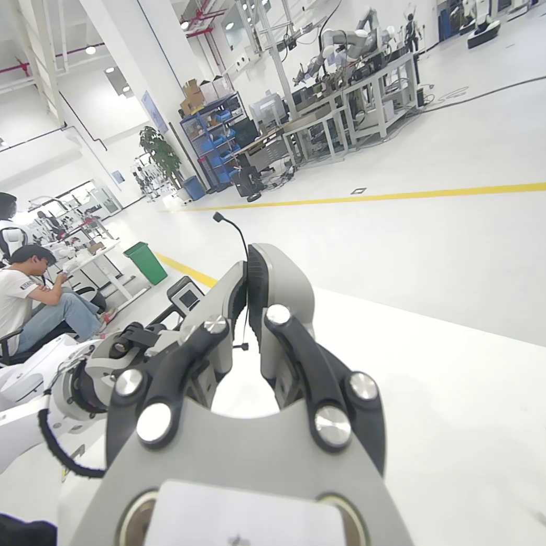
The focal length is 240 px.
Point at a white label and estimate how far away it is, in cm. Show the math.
Location: (247, 516)
Edge pixels: (151, 516), (341, 516)
Size in the image = 341 - 151 = 190 px
Real size ≈ 3.5 cm
Distance from the camera = focal length * real size / size in the image = 240 * 3.5 / 190 = 4.4 cm
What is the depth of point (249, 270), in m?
0.121
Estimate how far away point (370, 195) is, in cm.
219.5
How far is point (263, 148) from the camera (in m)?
4.054
